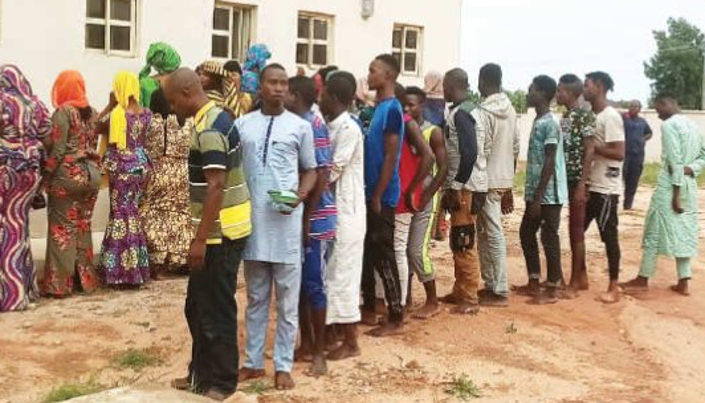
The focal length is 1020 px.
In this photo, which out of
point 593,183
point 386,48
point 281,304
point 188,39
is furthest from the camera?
point 386,48

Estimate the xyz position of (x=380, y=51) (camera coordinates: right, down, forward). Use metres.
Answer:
(0.38, -2.01, 13.69)

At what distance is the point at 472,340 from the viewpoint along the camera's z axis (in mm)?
7022

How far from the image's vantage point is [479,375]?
20.3ft

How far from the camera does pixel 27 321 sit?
23.0ft

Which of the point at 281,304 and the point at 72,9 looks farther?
the point at 72,9

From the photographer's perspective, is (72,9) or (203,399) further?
(72,9)

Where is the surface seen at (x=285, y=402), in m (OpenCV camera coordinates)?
(-0.36, 1.07, 5.41)

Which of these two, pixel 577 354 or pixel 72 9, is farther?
pixel 72 9

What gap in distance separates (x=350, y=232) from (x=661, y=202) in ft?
13.6

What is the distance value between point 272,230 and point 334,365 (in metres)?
1.08

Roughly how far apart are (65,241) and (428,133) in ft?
9.57

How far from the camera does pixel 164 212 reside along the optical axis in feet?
28.3

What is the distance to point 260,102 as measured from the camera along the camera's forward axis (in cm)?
571

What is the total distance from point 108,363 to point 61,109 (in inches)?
92.8

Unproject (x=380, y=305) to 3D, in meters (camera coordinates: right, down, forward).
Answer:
(0.21, 0.76, 7.50)

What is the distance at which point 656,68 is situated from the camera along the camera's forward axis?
54.6 metres

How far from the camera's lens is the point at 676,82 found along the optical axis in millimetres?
53332

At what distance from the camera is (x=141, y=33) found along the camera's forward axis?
10631 millimetres

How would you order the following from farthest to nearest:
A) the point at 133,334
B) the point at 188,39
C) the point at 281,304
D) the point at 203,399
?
1. the point at 188,39
2. the point at 133,334
3. the point at 281,304
4. the point at 203,399

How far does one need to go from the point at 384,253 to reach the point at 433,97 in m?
1.93

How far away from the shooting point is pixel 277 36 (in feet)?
39.9

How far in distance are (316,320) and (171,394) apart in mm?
1312
